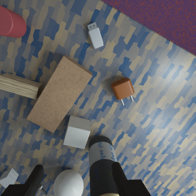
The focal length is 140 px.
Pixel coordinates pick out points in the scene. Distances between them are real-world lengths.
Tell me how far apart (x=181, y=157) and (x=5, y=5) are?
0.470m

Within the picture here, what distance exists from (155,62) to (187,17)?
873mm

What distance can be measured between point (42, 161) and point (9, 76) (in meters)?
0.207

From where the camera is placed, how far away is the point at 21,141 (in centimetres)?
29.0

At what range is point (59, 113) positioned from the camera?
0.792 ft

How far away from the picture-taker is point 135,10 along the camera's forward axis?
2.735ft

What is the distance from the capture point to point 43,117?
0.793 ft

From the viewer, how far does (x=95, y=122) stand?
0.290m

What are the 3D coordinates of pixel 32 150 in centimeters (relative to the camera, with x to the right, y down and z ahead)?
(-14.9, 12.1, 30.2)

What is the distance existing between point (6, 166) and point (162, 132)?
37.1 centimetres

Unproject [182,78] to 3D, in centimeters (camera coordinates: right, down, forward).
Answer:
(16.2, -3.6, 27.4)

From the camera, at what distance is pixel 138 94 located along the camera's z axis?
0.276 metres

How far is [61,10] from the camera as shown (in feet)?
0.704

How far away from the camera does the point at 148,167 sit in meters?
0.347

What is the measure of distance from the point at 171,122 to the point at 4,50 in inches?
14.01

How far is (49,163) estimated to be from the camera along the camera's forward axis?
1.043 ft

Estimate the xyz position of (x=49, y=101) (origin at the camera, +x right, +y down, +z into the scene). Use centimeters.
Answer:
(-8.5, 0.7, 23.2)

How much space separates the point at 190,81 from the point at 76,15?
0.798ft
